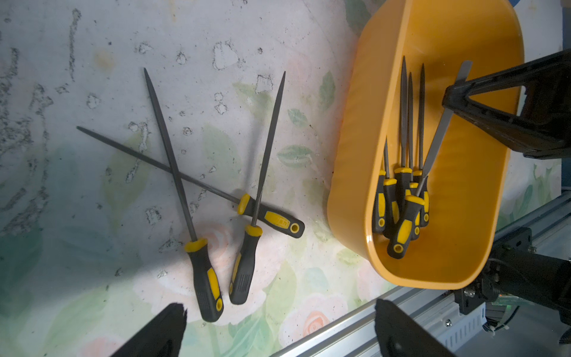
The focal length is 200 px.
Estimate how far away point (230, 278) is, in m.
0.17
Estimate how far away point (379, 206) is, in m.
0.20
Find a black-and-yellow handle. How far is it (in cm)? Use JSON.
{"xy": [207, 286], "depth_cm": 14.4}
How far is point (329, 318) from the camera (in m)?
0.21
